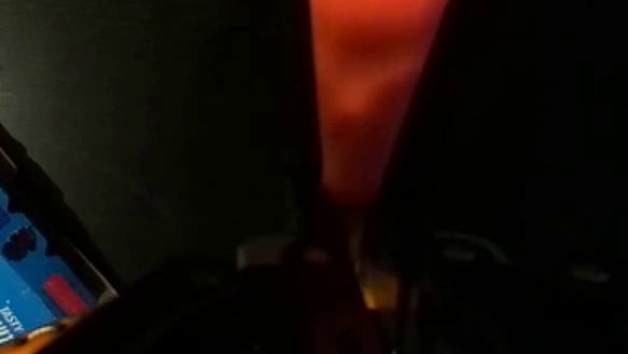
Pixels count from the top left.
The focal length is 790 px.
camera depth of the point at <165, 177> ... 50.1 cm
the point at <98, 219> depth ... 51.5 cm
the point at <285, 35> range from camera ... 44.8 cm
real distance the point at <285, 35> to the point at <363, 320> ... 35.7 cm
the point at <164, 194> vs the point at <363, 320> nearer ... the point at <363, 320>
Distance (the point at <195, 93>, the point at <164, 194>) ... 8.1 cm
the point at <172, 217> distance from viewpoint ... 52.2 cm
